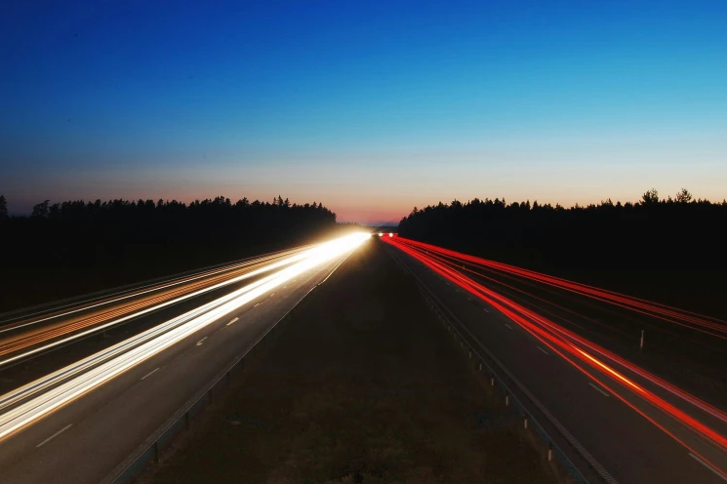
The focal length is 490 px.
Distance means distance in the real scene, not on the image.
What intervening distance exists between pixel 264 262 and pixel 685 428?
63377mm

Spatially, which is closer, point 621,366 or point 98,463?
point 98,463

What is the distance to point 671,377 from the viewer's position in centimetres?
1861

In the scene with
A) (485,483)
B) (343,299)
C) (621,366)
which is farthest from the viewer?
(343,299)

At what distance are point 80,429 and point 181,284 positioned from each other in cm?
3269

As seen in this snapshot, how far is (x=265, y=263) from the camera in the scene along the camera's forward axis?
6878cm

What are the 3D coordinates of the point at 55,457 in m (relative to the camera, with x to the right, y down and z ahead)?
(-7.17, 5.01, 11.22)

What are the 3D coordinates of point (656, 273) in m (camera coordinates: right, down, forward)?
(35.04, 3.83, 58.63)

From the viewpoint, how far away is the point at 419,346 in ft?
76.4

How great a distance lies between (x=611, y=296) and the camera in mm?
40420

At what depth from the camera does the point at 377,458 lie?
11.9m

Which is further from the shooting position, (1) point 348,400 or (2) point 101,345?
(2) point 101,345

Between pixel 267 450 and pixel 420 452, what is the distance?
12.6 feet

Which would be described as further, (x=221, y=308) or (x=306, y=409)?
(x=221, y=308)

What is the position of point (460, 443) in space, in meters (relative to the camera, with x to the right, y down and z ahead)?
(2.53, 5.29, 12.78)

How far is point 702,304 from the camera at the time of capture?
1442 inches

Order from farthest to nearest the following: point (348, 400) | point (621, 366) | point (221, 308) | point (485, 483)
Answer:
point (221, 308)
point (621, 366)
point (348, 400)
point (485, 483)

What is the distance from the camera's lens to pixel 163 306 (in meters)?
31.7

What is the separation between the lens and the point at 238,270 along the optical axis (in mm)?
58392

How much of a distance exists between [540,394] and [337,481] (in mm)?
8267

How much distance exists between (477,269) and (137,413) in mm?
54567

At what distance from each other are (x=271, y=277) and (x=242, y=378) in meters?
34.3

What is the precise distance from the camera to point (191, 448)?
12.3 m
